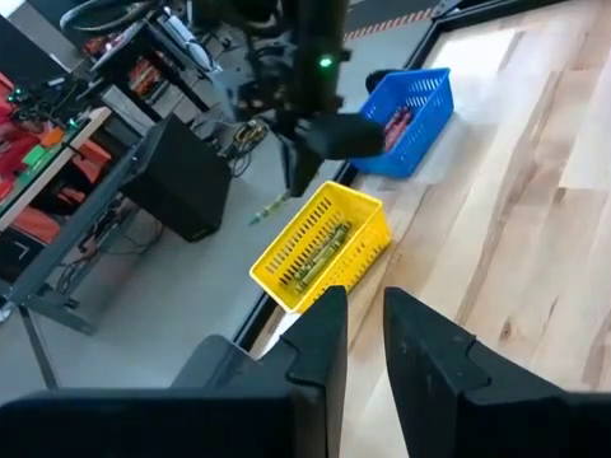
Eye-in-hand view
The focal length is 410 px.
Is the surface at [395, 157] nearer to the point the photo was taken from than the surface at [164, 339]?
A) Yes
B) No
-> A
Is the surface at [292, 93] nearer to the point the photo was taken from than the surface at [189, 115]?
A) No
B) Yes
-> B
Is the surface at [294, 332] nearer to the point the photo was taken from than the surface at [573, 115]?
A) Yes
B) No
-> A
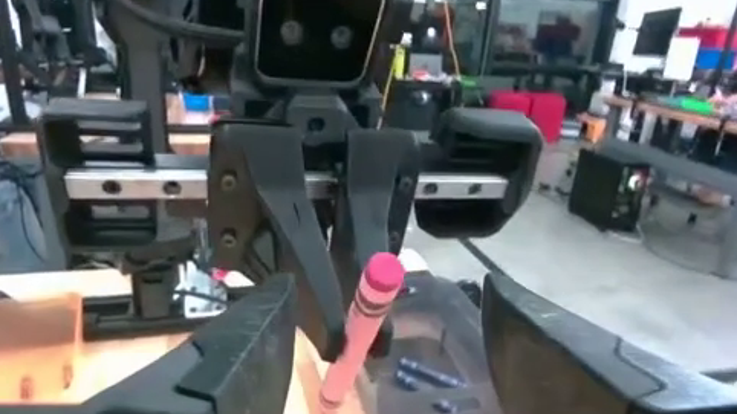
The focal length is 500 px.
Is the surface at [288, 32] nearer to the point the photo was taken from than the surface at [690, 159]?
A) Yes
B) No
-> A
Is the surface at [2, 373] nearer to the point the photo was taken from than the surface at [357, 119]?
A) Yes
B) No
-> B
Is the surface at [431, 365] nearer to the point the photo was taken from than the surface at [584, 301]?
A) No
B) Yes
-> B
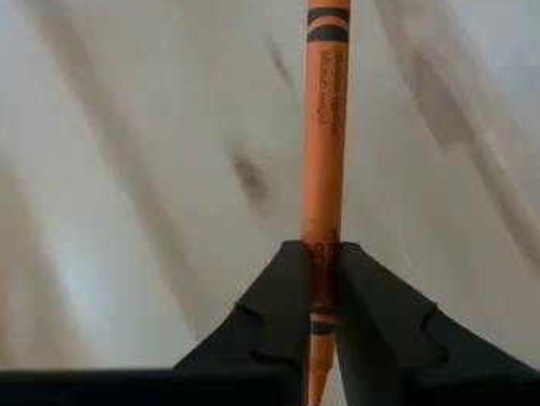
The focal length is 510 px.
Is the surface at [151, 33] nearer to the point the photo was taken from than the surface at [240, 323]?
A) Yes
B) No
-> B
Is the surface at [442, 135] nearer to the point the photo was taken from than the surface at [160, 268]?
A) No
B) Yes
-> B
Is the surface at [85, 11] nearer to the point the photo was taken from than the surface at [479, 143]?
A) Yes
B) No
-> B
